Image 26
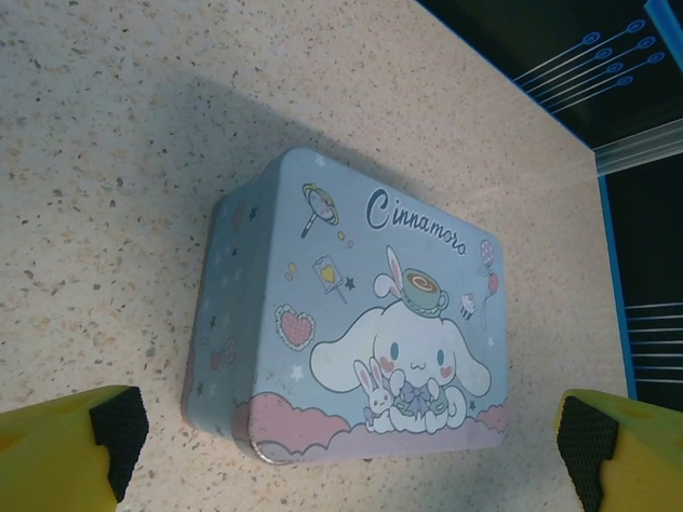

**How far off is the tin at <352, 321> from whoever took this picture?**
roughly 185 mm

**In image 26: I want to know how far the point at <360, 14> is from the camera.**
roughly 353 mm

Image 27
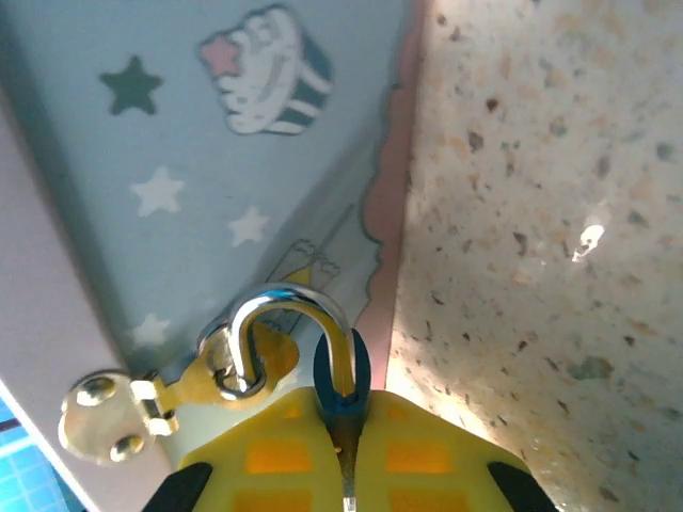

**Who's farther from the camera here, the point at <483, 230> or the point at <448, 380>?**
the point at <448, 380>

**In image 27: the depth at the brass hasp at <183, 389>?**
roughly 82 mm

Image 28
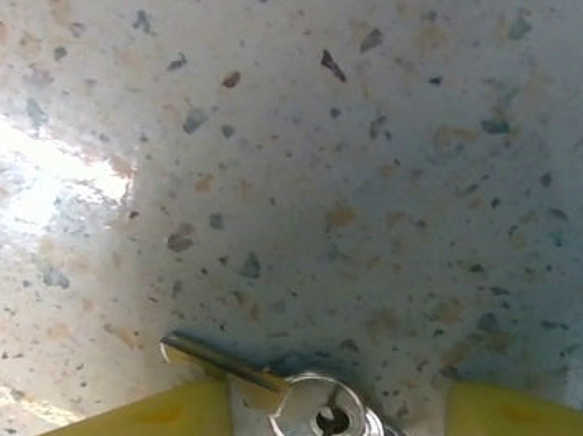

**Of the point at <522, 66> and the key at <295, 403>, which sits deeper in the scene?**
the key at <295, 403>

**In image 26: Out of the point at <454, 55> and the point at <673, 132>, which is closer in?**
the point at <454, 55>

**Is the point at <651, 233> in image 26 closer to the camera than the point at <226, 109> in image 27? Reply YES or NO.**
NO

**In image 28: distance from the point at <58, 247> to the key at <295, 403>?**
roughly 39 mm

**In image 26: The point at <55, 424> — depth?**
roughly 72 mm

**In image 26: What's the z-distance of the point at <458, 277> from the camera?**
roughly 241 mm

